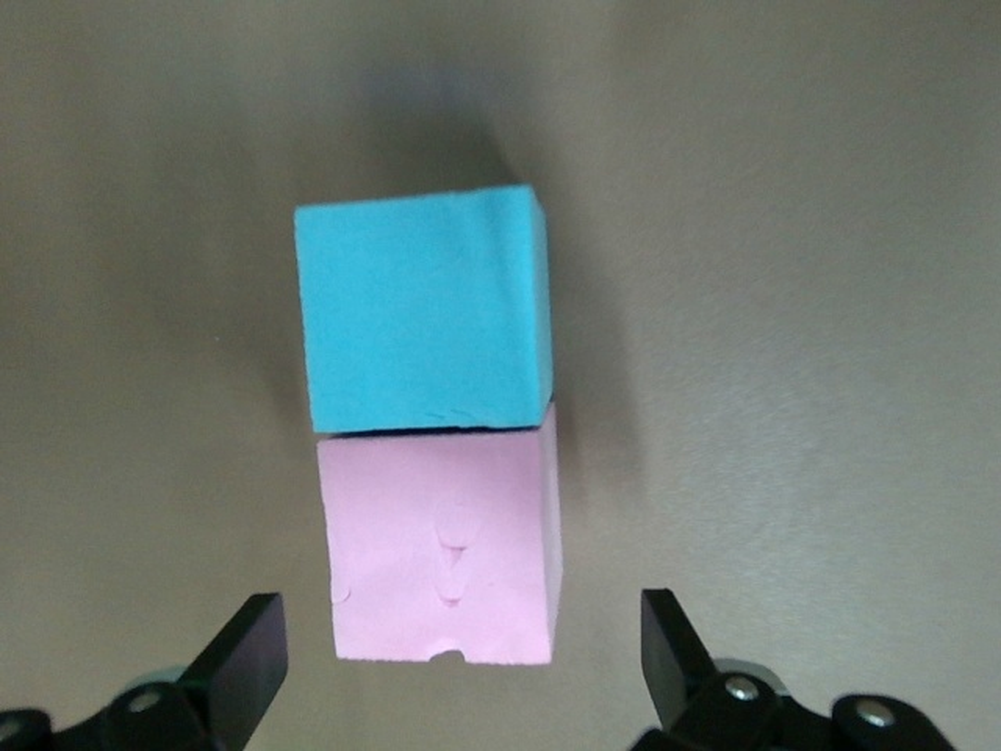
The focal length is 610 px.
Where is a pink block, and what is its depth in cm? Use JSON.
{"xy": [443, 520], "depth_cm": 15.8}
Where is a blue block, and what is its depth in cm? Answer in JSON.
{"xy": [426, 288], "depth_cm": 15.0}
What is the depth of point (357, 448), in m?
0.159
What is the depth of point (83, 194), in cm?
22.3
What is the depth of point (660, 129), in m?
0.194
